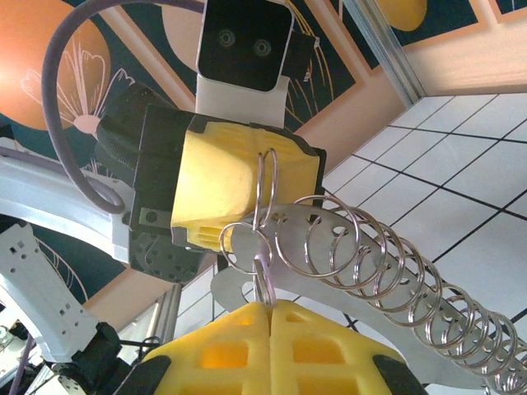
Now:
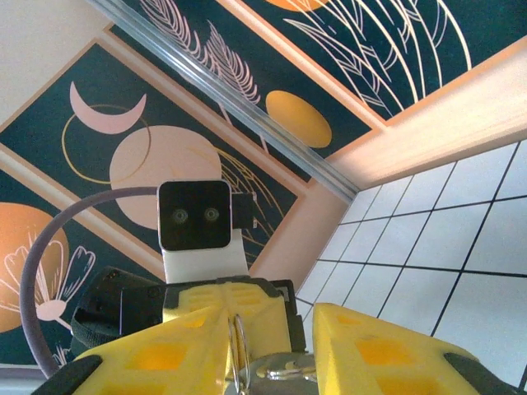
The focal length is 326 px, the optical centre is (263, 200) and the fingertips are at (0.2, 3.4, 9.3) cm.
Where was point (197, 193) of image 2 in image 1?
[252, 15]
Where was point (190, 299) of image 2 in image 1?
[218, 130]
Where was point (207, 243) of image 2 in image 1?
[248, 81]
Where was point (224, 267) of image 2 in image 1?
[259, 117]
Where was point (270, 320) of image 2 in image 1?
[300, 174]
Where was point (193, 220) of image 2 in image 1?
[239, 49]
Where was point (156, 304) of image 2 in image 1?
[180, 131]
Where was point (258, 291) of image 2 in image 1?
[293, 145]
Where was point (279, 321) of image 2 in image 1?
[309, 177]
